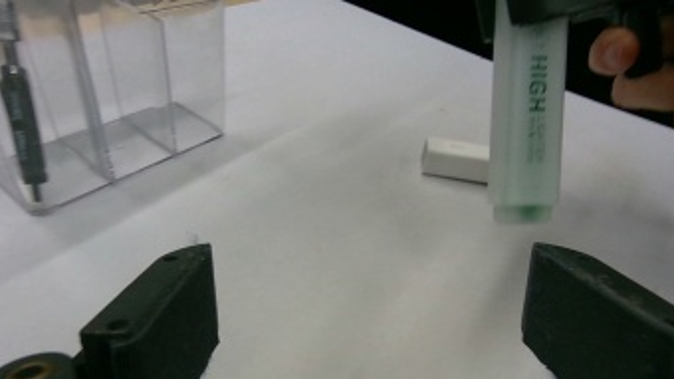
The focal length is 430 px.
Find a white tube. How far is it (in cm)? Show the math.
Location: (530, 46)
Edge pixels: (521, 220), (531, 26)
Size in the image = √((531 − 521)² + (220 − 26)²) = 194 px
Actual size ≈ 6.7 cm
Distance = focal length × actual size / size in the image = 430 × 6.7 / 194 = 14.9 cm
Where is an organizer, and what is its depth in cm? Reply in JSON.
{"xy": [82, 80], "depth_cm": 19.4}
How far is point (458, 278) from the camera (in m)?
0.23
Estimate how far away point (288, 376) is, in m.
0.17
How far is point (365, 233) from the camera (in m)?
0.24
